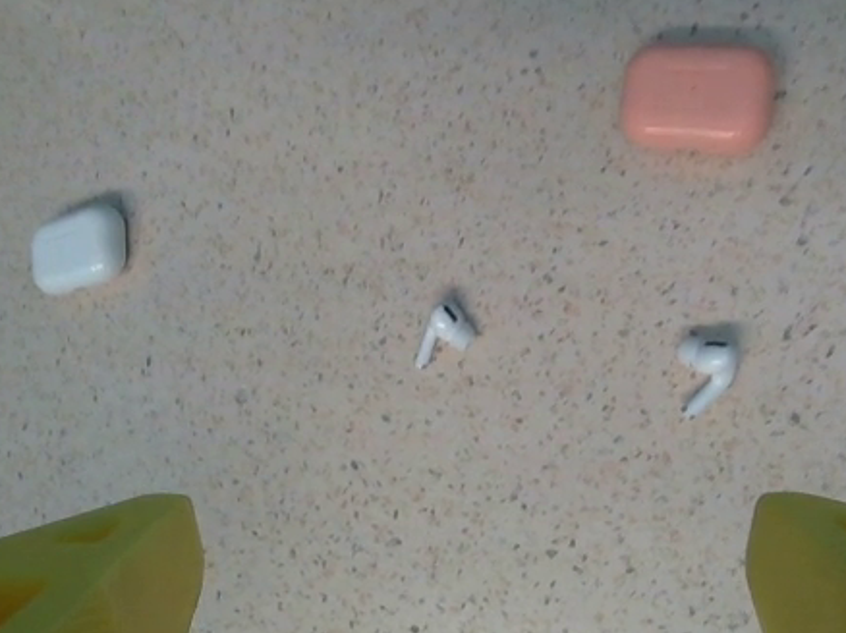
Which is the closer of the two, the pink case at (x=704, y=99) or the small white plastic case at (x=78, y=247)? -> The pink case.
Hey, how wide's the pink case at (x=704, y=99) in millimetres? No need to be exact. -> 57 millimetres.
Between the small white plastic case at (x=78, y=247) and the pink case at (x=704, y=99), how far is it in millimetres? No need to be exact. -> 330 millimetres.
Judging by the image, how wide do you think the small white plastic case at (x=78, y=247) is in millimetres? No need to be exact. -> 58 millimetres.
